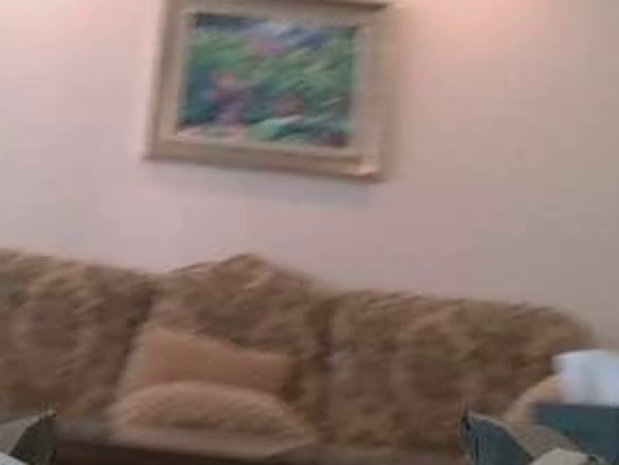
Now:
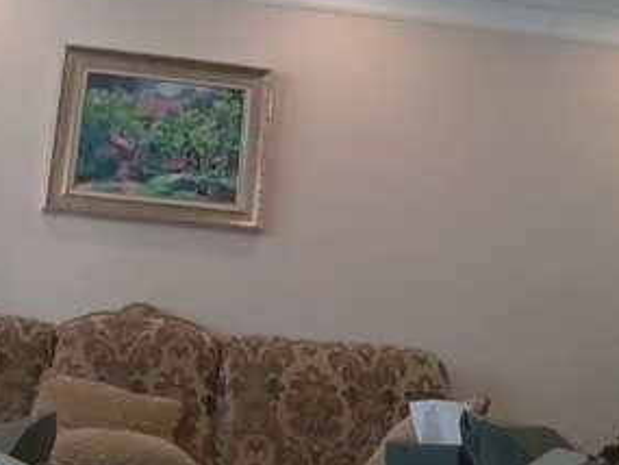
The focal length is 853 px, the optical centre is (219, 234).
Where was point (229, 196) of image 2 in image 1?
[342, 141]
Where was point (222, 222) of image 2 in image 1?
[334, 169]
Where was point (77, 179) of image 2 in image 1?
[179, 124]
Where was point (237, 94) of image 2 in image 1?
[352, 31]
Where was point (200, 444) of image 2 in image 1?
[309, 404]
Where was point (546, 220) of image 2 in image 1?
out of view
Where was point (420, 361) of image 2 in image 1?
[554, 323]
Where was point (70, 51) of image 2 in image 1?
out of view
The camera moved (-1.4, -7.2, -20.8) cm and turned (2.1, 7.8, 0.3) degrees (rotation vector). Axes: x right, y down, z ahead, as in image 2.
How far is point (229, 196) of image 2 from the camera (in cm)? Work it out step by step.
Same point in image 1: (342, 141)
Lens distortion: small
Without the rotation = (342, 141) rotated by (-2.1, -7.8, -0.3) degrees = (224, 173)
Parallax in y = 173 - 196 = -23 px
Pixels from centre = 173 - 234 = -61 px
Depth = (focal length * move down - pixels from centre * move ahead) / parallax = (853 * (-7.2) - (-61) * (-20.8)) / (-23) = (-6141.6 - 1268.8) / (-23) = -7410.4 / (-23) = 322.2 cm
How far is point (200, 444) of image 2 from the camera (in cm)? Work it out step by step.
Same point in image 1: (309, 404)
Lens distortion: small
Without the rotation = (309, 404) rotated by (-2.1, -7.8, -0.3) degrees = (194, 436)
Parallax in y = 436 - 444 = -8 px, too small to triangulate
Depth: about 262.6 cm
